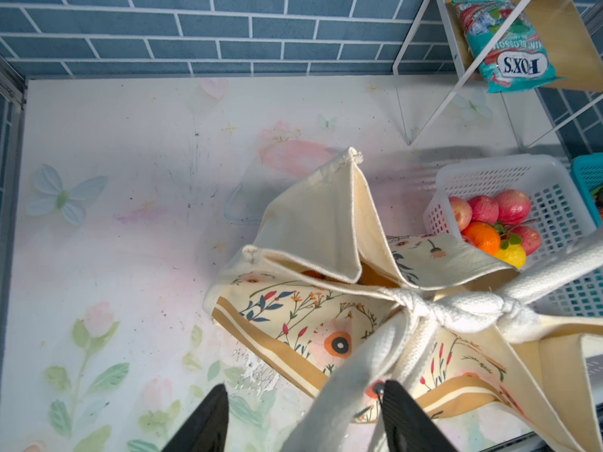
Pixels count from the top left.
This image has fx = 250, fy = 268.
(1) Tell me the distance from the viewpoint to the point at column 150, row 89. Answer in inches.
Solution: 19.9in
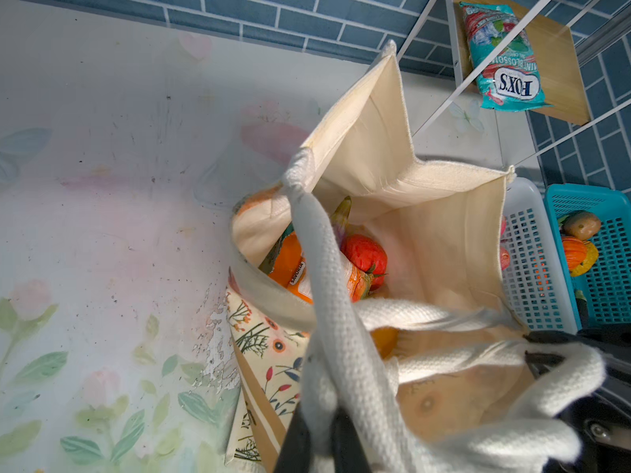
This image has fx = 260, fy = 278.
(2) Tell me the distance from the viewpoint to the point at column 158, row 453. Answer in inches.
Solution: 12.6in
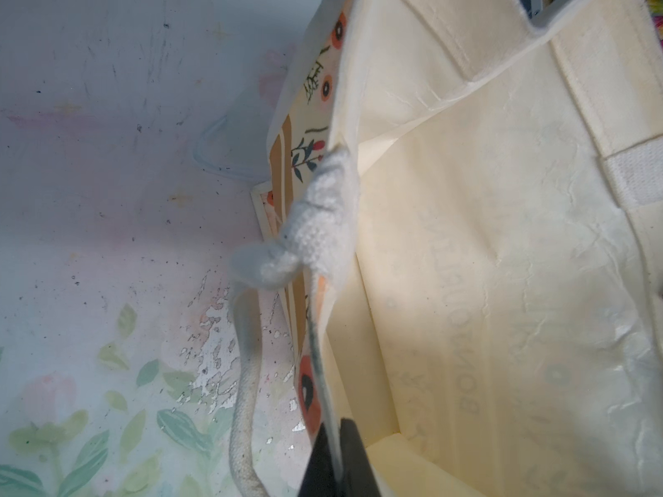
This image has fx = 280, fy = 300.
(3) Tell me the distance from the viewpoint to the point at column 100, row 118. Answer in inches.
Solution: 12.2in
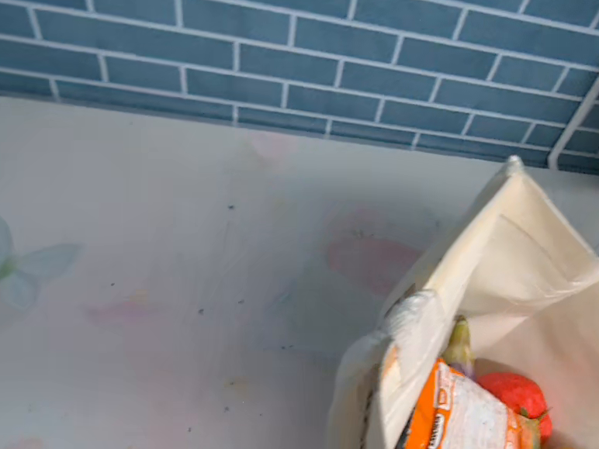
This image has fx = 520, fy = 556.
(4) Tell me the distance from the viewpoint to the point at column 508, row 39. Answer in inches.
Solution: 25.6in
